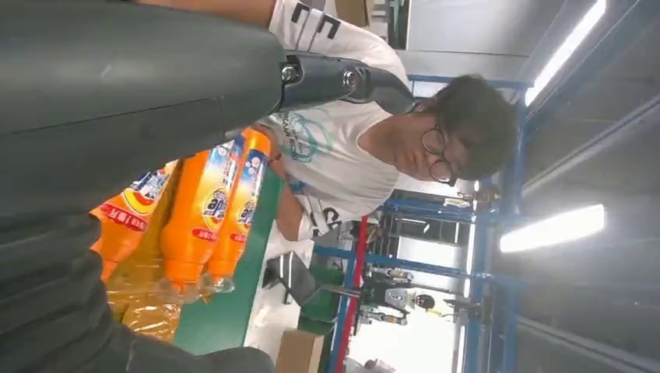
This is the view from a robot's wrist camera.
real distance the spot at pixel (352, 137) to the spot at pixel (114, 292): 57 cm.
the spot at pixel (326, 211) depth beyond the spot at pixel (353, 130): 13 cm.
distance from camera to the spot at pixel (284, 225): 94 cm.
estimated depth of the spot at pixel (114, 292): 40 cm.
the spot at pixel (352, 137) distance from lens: 81 cm.
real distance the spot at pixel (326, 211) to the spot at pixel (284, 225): 13 cm.
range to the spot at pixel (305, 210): 93 cm.
